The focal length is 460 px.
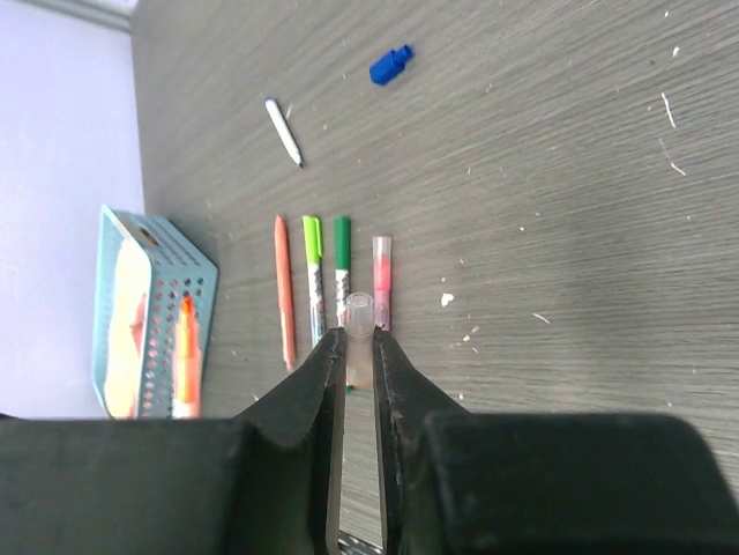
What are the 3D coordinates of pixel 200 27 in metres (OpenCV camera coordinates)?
(-0.199, -0.311, 0.547)

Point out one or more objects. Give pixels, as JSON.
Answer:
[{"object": "clear cap", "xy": [358, 318]}]

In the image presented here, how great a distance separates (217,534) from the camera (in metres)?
0.032

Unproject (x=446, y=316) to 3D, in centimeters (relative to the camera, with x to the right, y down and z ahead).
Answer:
(5.4, 2.2, 29.6)

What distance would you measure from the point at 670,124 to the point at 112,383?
68.2 cm

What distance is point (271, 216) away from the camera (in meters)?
0.448

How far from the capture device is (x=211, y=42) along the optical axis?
52.6cm

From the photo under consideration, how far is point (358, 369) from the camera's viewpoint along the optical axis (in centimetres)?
13.8

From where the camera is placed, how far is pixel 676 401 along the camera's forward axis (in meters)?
0.203

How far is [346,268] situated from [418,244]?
7.1 centimetres

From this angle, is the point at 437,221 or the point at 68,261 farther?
the point at 68,261

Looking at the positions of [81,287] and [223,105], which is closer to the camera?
[223,105]

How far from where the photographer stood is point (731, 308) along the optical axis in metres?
0.187

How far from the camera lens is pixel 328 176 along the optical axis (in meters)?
0.379

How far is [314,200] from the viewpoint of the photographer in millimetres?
395

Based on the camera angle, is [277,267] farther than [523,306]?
Yes

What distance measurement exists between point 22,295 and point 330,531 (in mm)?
769
